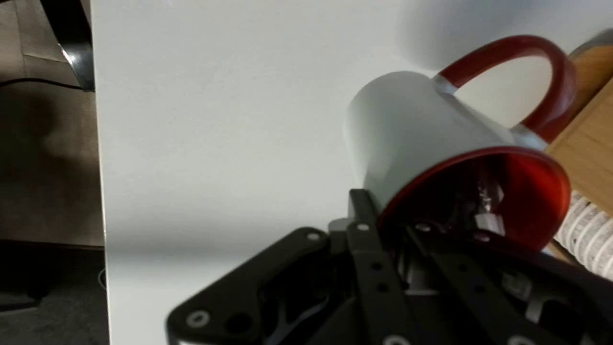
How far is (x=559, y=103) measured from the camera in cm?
14.7

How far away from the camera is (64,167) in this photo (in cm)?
125.0

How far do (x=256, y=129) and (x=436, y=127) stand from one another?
171 mm

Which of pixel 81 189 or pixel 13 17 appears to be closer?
pixel 13 17

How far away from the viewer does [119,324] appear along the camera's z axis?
1.298 ft

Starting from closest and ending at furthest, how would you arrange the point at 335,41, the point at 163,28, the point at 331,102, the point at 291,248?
1. the point at 291,248
2. the point at 163,28
3. the point at 335,41
4. the point at 331,102

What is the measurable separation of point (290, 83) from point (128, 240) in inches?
8.37

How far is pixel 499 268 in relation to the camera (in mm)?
111

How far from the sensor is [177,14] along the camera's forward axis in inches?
9.10

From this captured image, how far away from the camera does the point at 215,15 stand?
235mm

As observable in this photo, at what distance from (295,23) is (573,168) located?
0.893 ft

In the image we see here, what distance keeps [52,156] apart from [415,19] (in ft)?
4.47

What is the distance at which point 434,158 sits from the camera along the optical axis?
0.14 meters

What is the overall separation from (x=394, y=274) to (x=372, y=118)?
106mm

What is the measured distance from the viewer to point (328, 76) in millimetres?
274

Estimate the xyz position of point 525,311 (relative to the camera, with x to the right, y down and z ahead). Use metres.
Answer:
(0.064, 0.041, 0.104)

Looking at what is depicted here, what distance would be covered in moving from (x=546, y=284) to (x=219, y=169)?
0.830 ft

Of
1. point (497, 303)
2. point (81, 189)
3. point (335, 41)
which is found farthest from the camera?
point (81, 189)

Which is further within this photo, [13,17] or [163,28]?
[13,17]

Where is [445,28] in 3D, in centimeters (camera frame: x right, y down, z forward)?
(10.4, -11.1, 26.9)

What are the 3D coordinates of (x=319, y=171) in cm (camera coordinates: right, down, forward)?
(0.9, -0.2, 32.5)

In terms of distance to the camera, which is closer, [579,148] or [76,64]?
[579,148]

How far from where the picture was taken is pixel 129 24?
0.755 feet
